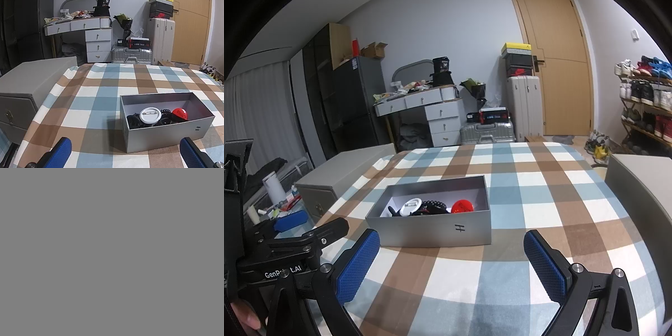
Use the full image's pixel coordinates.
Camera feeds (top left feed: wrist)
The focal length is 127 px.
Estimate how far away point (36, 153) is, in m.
0.194
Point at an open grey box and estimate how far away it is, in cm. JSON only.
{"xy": [166, 137], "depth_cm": 20.9}
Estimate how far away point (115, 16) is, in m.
1.516
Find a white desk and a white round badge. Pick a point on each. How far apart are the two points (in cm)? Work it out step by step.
White desk: pixel (88, 30), depth ~ 138.6 cm
White round badge: pixel (150, 114), depth ~ 24.4 cm
Gap in the image plane ~ 108.5 cm
Depth gap = 138.6 - 24.4 = 114.2 cm
Total distance = sqrt(gap in the image plane**2 + depth gap**2) = sqrt(108.5**2 + 114.2**2) = 157.5 cm
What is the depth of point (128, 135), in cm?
18.9
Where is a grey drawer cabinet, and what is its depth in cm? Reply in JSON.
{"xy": [22, 94], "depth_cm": 29.3}
